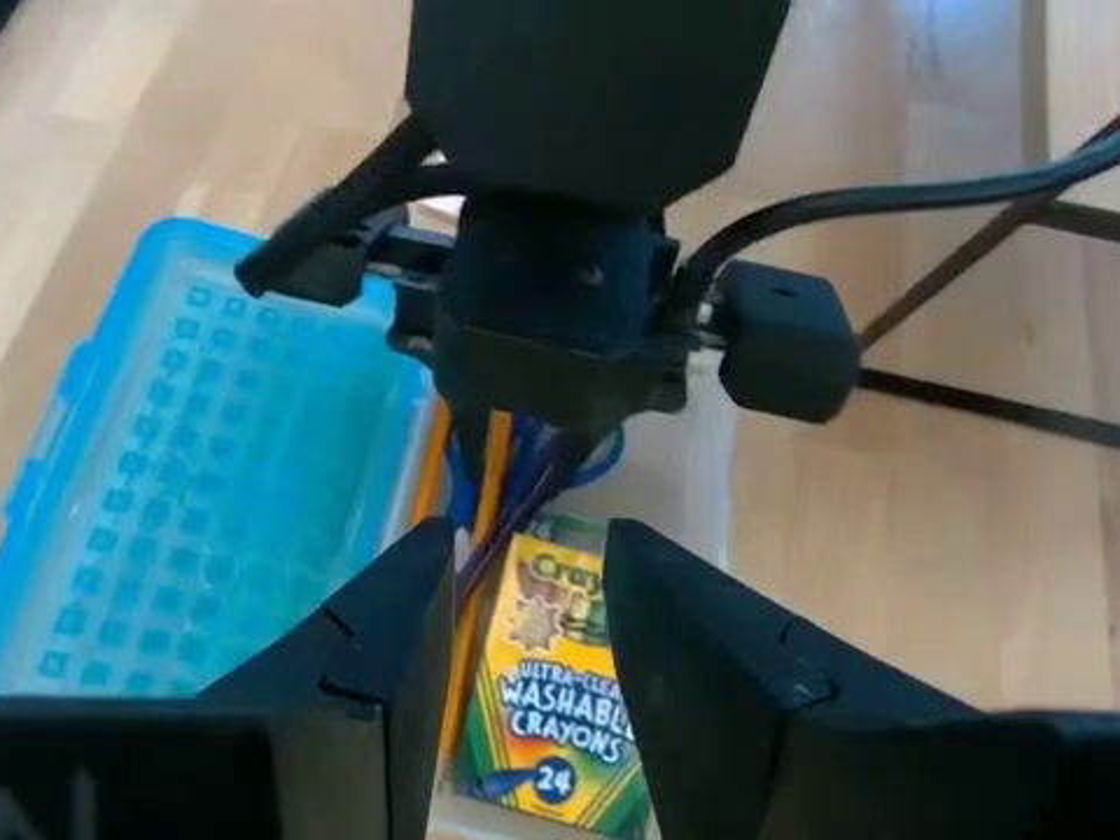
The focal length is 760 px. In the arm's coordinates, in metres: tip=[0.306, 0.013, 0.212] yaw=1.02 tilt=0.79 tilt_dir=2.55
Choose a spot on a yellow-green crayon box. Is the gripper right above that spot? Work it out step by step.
Yellow-green crayon box: pixel (547, 761)
Going straight down, the gripper lands at: (475, 695)
Gap right in the picture ~ 0.025 m
Gap up in the picture ~ -0.022 m
Picture right, in the arm's axes = (cos(yaw), sin(yaw)) = (cos(1.02), sin(1.02)) = (0.523, 0.852)
Picture up, in the arm's axes = (-sin(yaw), cos(yaw)) = (-0.852, 0.523)
Move = gap right * picture right + gap up * picture up = 0.025 * (0.523, 0.852) + (-0.022) * (-0.852, 0.523) = (0.032, 0.010) m
Target = tip + move = (0.306, 0.013) + (0.032, 0.010) = (0.338, 0.023) m
Length of the move = sqrt(0.032**2 + 0.010**2) = 0.034 m
Lined up (within 0.02 m)? 0.034 >= 0.02, so no
